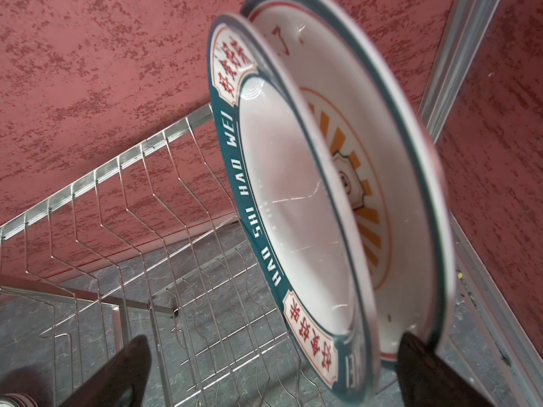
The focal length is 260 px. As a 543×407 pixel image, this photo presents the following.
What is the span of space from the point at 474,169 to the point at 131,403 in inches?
19.75

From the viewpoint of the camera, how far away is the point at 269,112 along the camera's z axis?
152mm

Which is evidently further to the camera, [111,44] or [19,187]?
[19,187]

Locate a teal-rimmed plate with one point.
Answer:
(288, 201)

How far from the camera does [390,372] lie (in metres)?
0.388

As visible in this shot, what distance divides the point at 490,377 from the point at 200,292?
46.8cm

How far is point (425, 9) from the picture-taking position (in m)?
0.311

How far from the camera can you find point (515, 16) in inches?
10.99

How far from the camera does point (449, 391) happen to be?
69 millimetres

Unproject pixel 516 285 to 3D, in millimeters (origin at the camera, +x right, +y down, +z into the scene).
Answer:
(369, 116, 398)

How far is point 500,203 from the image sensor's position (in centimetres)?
38.0

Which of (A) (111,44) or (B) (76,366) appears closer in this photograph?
(A) (111,44)

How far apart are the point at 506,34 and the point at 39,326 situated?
0.913m

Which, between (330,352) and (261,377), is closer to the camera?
(330,352)

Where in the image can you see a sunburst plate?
(398, 201)

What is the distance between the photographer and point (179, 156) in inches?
15.80

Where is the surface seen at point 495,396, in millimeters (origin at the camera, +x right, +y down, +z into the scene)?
(300, 241, 352)

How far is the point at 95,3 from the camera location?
0.226 metres

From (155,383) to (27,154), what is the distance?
39.1cm
